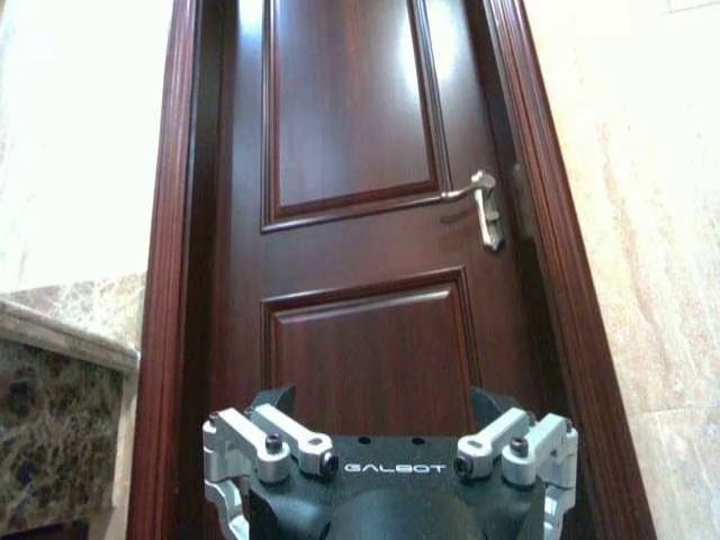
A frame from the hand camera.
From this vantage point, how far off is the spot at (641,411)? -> 0.574 m
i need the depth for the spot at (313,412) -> 0.721 m
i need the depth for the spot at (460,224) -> 0.793 m
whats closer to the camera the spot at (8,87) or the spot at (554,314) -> The spot at (554,314)
